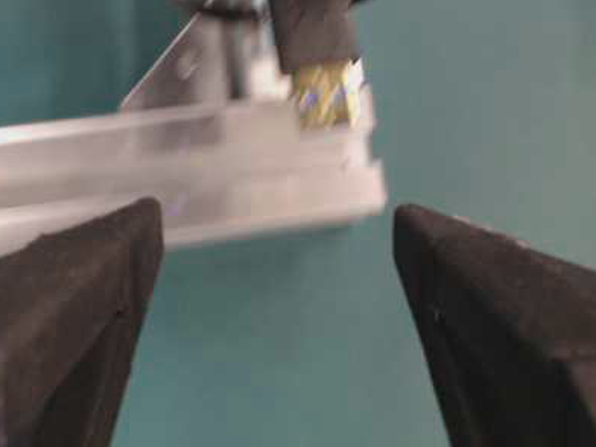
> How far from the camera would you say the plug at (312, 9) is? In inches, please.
7.6
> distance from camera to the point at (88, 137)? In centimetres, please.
22.3
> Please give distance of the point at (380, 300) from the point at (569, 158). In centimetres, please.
6.9
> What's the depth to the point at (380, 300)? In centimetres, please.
26.3
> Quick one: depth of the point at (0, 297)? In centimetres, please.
10.5
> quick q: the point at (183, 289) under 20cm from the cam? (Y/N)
N
